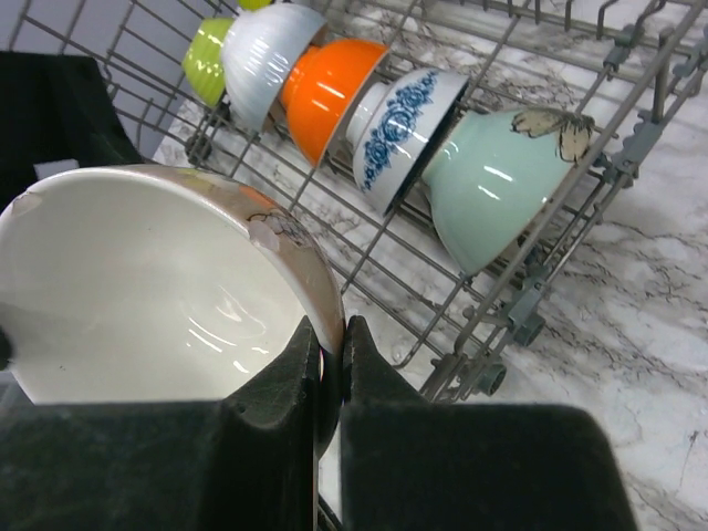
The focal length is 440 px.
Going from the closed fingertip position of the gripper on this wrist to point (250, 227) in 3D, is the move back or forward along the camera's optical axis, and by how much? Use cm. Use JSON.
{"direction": "back", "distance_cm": 4.2}

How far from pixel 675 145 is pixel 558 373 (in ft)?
0.610

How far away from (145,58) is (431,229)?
52.9cm

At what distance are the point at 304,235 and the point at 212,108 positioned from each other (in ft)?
1.409

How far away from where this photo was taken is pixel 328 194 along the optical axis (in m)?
0.468

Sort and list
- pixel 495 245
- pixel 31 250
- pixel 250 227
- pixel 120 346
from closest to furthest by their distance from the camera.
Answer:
pixel 250 227, pixel 31 250, pixel 120 346, pixel 495 245

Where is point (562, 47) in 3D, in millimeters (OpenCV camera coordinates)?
(175, -189, 366)

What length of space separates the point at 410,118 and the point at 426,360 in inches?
8.08

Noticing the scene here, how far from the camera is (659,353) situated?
0.292 metres

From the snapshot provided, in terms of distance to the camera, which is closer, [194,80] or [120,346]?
[120,346]

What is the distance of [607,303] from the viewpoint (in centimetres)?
31.4

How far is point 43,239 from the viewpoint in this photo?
0.423 ft

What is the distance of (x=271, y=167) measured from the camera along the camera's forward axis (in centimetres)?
52.6

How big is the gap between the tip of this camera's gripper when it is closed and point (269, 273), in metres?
0.031

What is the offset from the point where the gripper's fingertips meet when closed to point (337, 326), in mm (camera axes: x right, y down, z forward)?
(1, -4, -30)

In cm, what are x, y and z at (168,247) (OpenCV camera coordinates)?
(-6.7, -0.8, 15.4)

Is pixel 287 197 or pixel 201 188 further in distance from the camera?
pixel 287 197

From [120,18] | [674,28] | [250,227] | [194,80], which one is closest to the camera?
[250,227]

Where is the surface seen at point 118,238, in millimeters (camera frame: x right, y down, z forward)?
(-80, -10, 144)

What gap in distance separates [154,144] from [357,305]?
0.475 m

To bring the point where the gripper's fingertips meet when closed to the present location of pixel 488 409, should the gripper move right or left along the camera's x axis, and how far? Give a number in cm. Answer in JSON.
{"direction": "right", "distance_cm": 1.6}

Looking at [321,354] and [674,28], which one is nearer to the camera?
[321,354]

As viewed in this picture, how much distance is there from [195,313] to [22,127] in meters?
0.129

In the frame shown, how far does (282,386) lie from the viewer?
0.085 m

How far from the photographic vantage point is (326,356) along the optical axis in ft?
0.374

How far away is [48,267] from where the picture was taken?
0.137 metres

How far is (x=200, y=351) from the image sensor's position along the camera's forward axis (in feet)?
0.557
